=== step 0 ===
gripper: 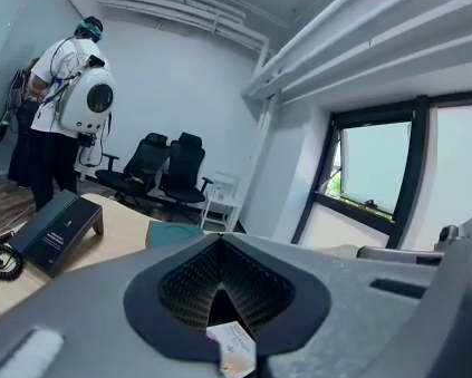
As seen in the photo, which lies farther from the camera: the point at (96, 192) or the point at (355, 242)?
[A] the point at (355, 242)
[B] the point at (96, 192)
B
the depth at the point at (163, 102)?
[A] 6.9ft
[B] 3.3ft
A
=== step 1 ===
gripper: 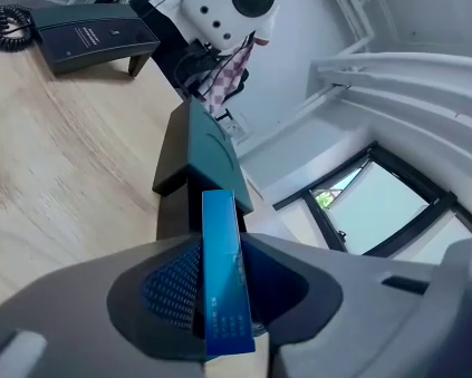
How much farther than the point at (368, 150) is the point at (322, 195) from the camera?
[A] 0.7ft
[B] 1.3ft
B
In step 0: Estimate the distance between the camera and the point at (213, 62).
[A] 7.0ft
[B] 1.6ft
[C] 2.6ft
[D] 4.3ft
A
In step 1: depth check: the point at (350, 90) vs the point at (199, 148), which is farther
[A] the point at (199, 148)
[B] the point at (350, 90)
B
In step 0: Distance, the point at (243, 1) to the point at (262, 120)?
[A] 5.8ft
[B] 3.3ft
A
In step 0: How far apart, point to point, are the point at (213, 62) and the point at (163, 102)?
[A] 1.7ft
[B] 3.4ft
B
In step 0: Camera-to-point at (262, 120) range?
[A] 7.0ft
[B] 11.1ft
A
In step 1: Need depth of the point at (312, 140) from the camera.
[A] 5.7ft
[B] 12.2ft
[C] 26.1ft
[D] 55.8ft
A
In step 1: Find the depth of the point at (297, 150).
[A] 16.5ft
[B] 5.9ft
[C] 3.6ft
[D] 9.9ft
B
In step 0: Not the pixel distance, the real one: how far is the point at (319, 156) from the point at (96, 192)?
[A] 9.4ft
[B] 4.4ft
A
